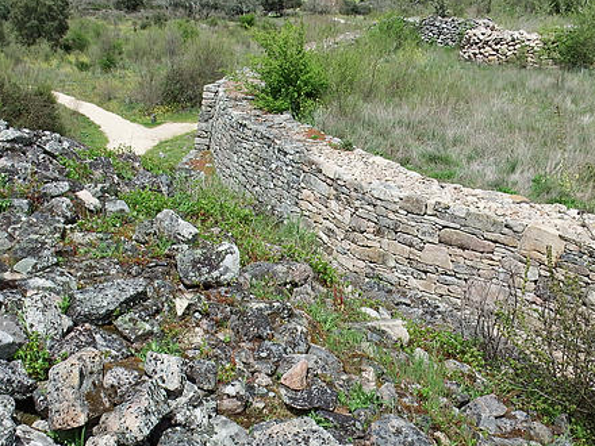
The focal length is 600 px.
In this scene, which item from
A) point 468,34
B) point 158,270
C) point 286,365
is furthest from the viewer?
point 468,34

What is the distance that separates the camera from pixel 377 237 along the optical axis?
707cm

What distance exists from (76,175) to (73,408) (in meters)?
3.95

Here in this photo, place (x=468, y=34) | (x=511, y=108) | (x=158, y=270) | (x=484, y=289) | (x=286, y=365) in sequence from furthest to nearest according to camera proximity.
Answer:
(x=468, y=34) > (x=511, y=108) > (x=484, y=289) > (x=158, y=270) > (x=286, y=365)

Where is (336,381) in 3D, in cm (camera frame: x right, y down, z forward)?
(26, 114, 436)

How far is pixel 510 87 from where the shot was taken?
1275 centimetres

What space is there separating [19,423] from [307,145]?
225 inches

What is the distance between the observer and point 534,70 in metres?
14.6

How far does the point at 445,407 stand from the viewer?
15.0ft

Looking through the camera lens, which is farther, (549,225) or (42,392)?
(549,225)

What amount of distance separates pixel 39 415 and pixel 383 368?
258 cm

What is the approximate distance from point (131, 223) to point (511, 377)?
3779mm

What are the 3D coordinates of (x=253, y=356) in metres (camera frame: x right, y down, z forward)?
(-0.33, 0.97, 4.40)

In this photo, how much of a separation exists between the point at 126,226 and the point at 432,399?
3.28 m

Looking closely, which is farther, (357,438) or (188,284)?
(188,284)

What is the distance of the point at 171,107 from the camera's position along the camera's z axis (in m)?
17.5

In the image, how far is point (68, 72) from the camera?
70.1ft

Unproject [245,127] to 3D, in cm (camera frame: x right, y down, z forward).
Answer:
(-86, -154, 964)

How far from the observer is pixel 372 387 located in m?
4.48

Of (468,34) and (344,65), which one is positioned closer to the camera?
(344,65)

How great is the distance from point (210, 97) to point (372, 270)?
726 centimetres

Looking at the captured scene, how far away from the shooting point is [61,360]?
3754mm

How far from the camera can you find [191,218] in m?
6.50
